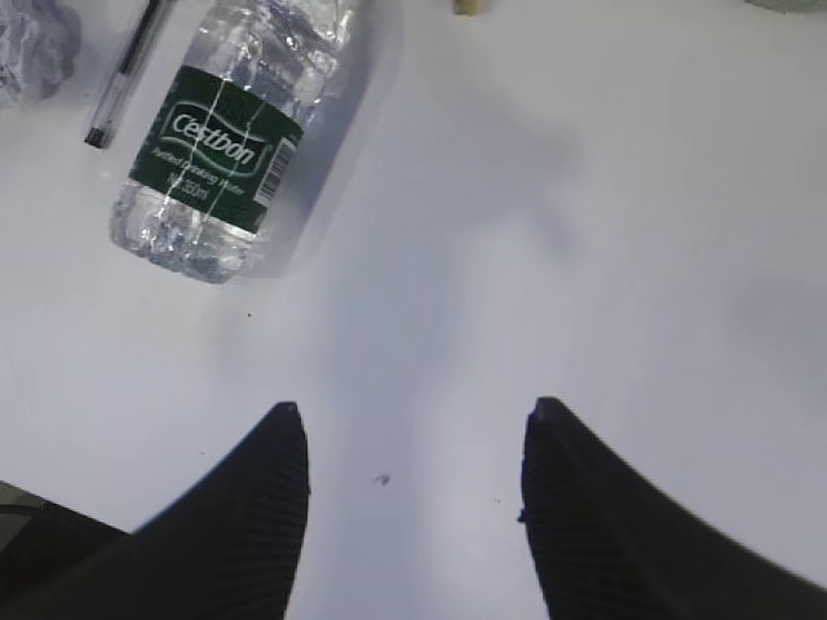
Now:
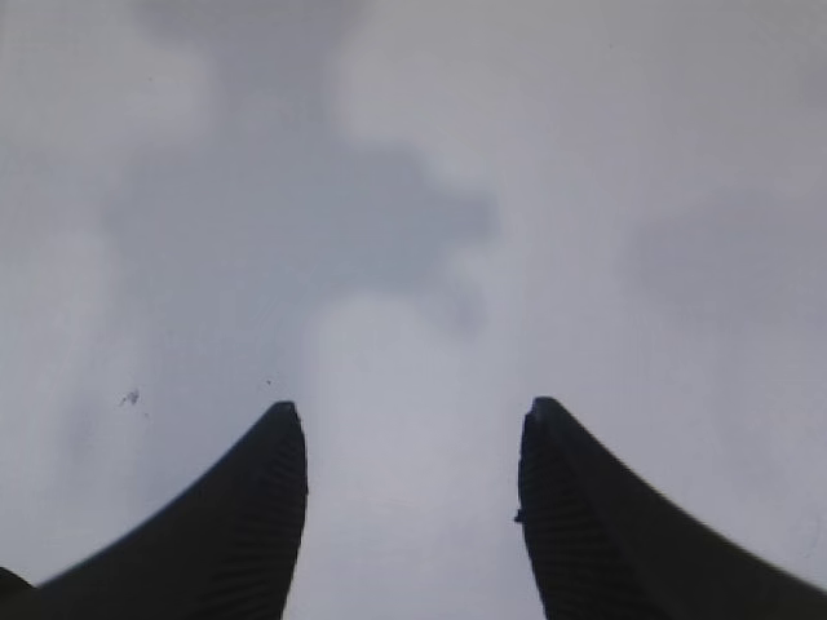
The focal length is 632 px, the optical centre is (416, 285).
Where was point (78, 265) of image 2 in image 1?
[370, 357]
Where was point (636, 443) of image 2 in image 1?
out of view
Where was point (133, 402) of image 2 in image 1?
[383, 482]
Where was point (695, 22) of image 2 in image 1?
out of view
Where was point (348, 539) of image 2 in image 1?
out of view
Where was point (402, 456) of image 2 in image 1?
hidden
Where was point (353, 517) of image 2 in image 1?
out of view
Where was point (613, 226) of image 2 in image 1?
out of view
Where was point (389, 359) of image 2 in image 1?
hidden
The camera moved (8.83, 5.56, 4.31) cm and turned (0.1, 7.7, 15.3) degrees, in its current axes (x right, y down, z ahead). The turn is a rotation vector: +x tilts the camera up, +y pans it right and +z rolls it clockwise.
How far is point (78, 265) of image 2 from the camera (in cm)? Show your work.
Match in image 1: (370, 357)
Lens distortion: small
Corrected for the turn = (370, 357) rotated by (-0.1, -7.7, -15.3) degrees = (306, 380)
Shift in x = 306 − 78 = 228 px
Pixels from centre = 306 − 416 = -110 px
Depth = (focal length × move right − pixels from centre × move ahead) ÷ shift = (632 × 8.83 − (-110) × 4.31) ÷ 228 = (5580.56 − (-474.1)) ÷ 228 = 6054.66 ÷ 228 = 26.6 cm
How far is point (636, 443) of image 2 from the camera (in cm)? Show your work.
Match in image 1: out of view, so can't triangulate
Depth by eye ≈ 28.9 cm
